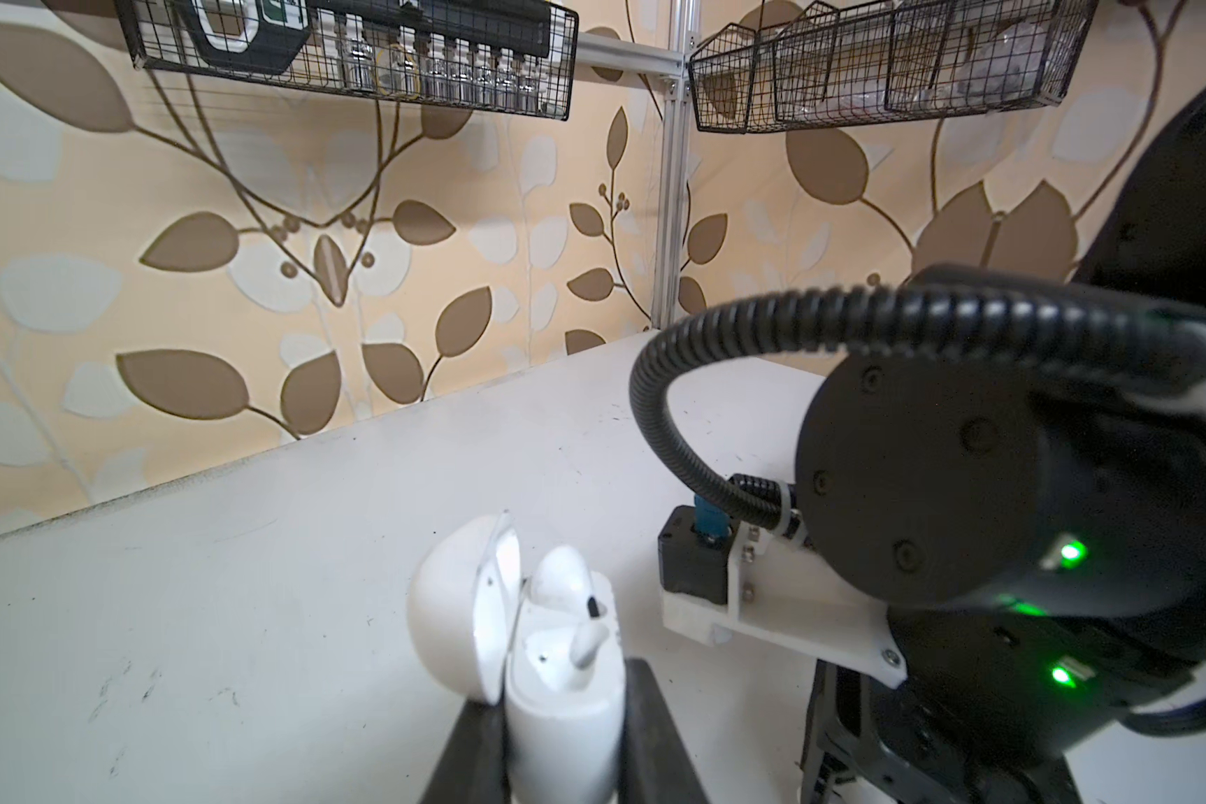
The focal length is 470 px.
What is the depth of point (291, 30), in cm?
35.1
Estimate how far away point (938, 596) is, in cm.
9.3
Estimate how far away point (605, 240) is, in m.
0.817
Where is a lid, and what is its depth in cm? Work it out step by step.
Pixel: (466, 578)
Opposite edges: (409, 592), (515, 611)
Size in pixels = sqrt((515 - 409)^2 + (611 - 592)^2) = 108 px
Real size: about 1.9 cm
Distance = focal length * real size / size in pixels = 470 * 1.9 / 108 = 8.3 cm
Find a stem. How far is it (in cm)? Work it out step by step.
Pixel: (863, 199)
Opposite edges: (862, 195), (914, 248)
Size in pixels = sqrt((914 - 862)^2 + (248 - 195)^2) = 74 px
Real size: about 9.6 cm
Distance = focal length * real size / size in pixels = 470 * 9.6 / 74 = 61.0 cm
